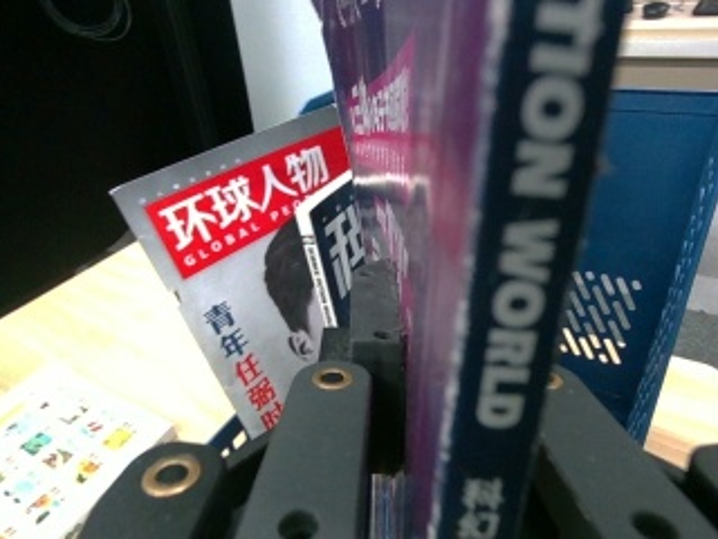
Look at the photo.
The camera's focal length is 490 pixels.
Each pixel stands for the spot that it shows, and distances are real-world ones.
Prompt: I'd like to know the distance between the spot at (77, 439) and the spot at (582, 304).
Response: Roughly 452 mm.

Prompt: From the camera's point of view, is the spot at (41, 405) or the spot at (582, 304) farther away?
Response: The spot at (41, 405).

Prompt: The spot at (144, 259) and the spot at (41, 405): distance?
Response: Roughly 299 mm.

Prompt: What distance is the spot at (77, 439) from the camera at?
Response: Roughly 438 mm.

